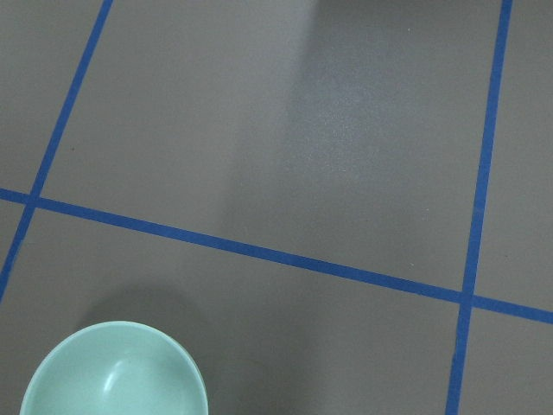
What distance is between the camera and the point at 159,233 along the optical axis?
362 mm

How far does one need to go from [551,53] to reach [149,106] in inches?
15.53

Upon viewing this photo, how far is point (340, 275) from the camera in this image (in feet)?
1.145

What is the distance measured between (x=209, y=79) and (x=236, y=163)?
91mm

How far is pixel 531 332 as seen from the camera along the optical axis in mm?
334

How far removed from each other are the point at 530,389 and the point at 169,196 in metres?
0.349

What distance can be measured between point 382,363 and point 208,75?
309 millimetres

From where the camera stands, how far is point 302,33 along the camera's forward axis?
39.9 centimetres

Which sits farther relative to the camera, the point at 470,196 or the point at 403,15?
the point at 403,15

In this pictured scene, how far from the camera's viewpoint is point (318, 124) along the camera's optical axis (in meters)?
0.378

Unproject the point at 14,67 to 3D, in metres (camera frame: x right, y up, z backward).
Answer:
(-0.266, 0.140, -0.402)

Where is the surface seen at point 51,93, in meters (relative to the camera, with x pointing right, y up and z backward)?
(-0.224, 0.111, -0.395)

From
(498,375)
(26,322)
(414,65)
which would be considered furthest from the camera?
(414,65)

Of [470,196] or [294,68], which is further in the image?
[294,68]

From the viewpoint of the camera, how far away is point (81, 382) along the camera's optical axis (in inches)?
12.59

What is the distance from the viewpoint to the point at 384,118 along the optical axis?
37.7 cm

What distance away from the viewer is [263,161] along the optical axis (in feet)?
1.223

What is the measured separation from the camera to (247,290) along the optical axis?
349mm

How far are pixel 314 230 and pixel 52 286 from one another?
0.785ft

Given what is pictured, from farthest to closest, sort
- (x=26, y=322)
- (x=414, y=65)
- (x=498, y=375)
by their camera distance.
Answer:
(x=414, y=65) → (x=26, y=322) → (x=498, y=375)

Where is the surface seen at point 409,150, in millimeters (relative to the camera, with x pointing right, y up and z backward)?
(124, 52, -370)

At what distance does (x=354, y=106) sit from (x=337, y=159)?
0.182 feet

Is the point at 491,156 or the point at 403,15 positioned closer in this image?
the point at 491,156
